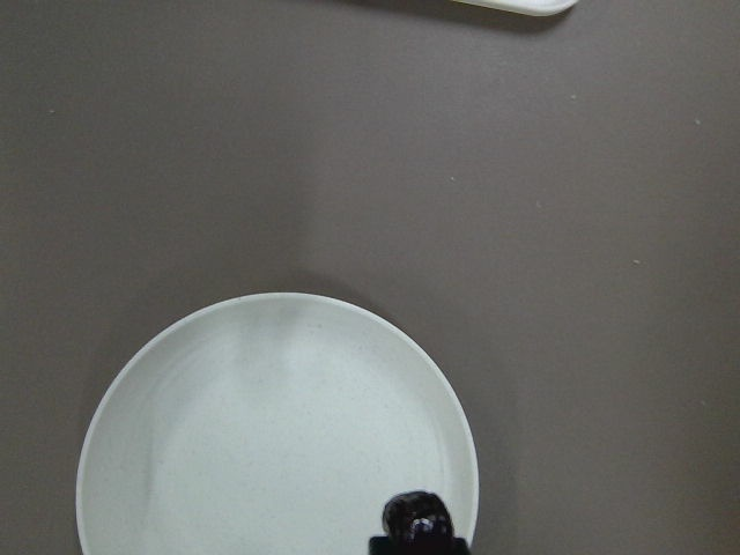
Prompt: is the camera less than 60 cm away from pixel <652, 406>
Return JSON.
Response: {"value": true}

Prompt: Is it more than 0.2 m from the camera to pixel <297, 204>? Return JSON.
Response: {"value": true}

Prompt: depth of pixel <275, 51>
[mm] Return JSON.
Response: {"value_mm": 305}

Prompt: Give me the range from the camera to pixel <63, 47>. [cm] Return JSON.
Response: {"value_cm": 29.5}

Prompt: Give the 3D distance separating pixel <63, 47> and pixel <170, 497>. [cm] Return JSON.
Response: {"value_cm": 25.4}

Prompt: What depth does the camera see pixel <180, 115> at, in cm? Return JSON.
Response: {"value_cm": 29.9}

